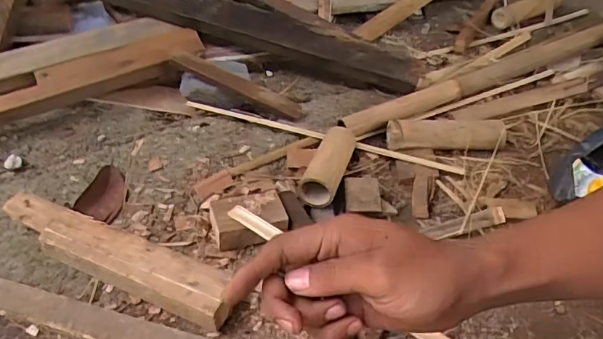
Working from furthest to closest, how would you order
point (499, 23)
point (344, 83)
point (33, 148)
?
point (499, 23) → point (344, 83) → point (33, 148)

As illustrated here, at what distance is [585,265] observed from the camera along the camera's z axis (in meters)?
0.308

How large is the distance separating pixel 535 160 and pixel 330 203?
0.375 meters

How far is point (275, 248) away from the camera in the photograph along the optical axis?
0.302 meters

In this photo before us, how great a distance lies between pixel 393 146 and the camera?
31.05 inches

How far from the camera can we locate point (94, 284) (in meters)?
0.626

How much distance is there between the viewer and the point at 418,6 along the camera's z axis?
114.2cm

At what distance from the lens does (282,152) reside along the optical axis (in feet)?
2.597

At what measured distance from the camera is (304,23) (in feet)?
2.940

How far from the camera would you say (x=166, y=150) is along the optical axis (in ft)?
2.618

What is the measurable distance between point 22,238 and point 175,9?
1.469 feet

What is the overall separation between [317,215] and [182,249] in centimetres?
19.8

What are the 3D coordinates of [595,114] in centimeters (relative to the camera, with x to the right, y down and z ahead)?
(55.3, -10.3, 91.4)

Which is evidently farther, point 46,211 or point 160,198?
point 160,198

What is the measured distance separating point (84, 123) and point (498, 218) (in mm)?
698

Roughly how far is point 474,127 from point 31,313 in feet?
2.213

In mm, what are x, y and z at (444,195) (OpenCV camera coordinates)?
(223, 40, 753)

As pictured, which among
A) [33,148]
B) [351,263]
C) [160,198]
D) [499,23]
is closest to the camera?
[351,263]

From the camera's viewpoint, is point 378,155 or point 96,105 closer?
point 378,155

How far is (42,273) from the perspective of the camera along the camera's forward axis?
2.083 feet

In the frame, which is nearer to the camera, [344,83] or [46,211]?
[46,211]

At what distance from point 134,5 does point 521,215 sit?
0.743m

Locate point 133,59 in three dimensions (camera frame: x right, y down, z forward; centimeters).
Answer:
(-28.9, -18.9, 83.4)
